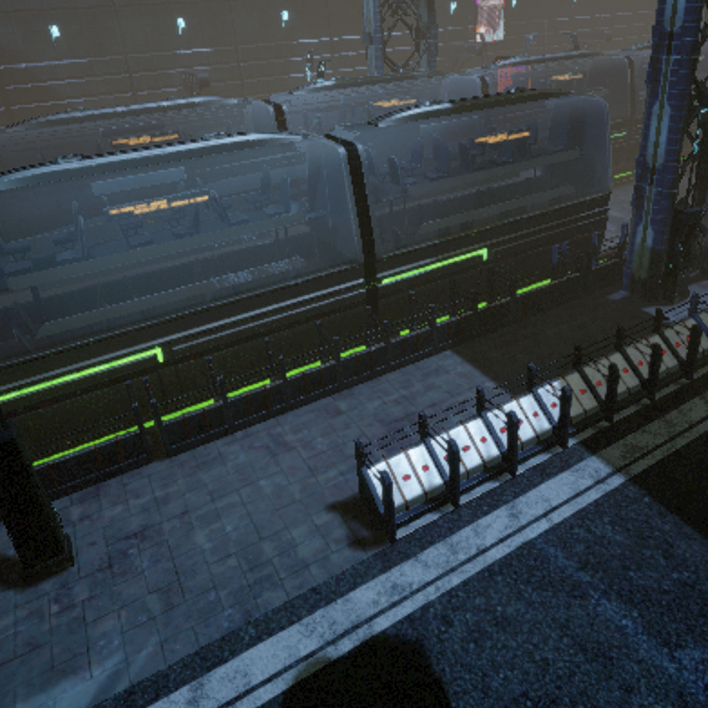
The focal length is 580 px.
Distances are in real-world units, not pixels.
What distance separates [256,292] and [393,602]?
6593 millimetres

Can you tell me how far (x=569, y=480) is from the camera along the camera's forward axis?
993cm

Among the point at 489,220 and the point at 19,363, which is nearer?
the point at 19,363

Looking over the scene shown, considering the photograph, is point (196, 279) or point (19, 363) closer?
point (19, 363)

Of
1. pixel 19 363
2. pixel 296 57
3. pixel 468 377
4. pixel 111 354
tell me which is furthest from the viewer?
pixel 296 57

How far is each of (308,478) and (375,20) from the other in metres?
18.8

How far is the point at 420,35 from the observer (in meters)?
23.1

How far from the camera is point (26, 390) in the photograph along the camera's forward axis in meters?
11.1

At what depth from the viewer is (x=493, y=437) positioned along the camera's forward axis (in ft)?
33.5

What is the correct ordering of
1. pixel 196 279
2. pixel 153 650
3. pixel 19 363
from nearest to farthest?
pixel 153 650
pixel 19 363
pixel 196 279

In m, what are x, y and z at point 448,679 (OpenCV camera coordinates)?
(1.17, 3.85, 7.55)

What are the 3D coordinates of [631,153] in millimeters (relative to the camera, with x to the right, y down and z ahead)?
(13125, -9525, 25581)

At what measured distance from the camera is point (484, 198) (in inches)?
639

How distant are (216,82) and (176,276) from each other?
23097 mm

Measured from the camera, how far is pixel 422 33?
23.1 metres

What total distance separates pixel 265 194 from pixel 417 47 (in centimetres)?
1483

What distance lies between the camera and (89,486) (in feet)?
36.0

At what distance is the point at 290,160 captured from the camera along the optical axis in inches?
730

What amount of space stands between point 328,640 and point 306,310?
6.86 m

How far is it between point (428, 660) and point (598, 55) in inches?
982

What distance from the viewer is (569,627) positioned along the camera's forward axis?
7889mm

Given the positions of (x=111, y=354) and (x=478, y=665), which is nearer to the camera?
(x=478, y=665)

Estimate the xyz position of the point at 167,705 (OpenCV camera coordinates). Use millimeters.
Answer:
(-2180, 4089, 7715)
